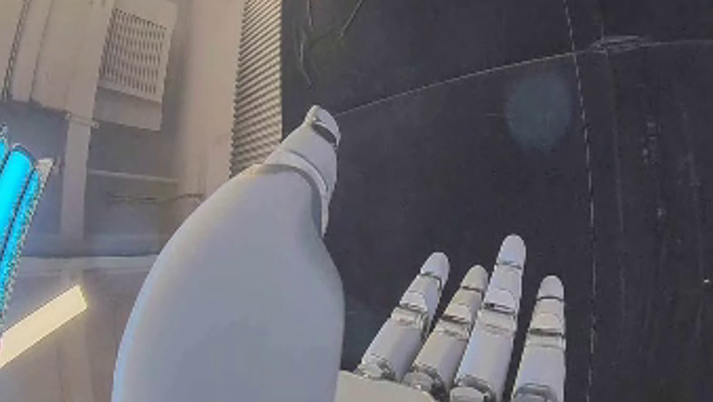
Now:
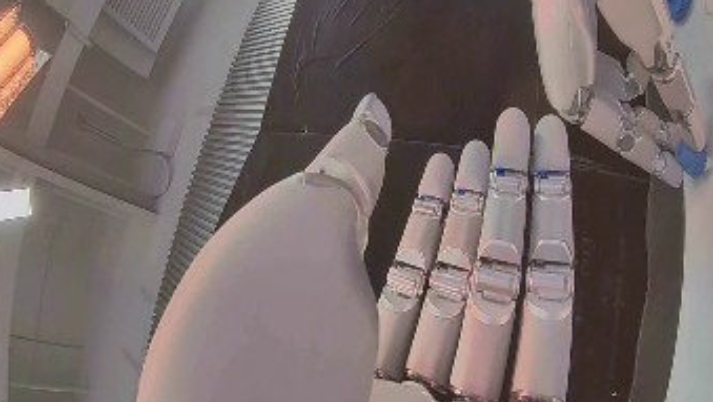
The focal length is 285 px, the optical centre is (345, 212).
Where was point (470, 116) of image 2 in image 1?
[496, 35]
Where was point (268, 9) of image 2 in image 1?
[255, 11]
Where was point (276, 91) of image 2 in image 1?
[287, 87]
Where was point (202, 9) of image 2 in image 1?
[192, 40]
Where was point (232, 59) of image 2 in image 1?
[235, 75]
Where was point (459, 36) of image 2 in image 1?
out of view
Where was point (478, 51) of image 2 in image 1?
out of view
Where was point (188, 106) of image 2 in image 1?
[206, 138]
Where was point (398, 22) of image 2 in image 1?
out of view
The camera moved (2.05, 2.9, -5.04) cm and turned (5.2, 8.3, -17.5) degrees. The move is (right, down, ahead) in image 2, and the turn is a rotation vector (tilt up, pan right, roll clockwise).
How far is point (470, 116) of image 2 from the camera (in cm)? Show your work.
In image 1: (496, 35)
Lens distortion: too large to triangulate
Depth by eye ≈ 70.7 cm
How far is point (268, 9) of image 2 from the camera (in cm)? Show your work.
In image 1: (255, 11)
Lens distortion: too large to triangulate
Depth by eye ≈ 137.8 cm
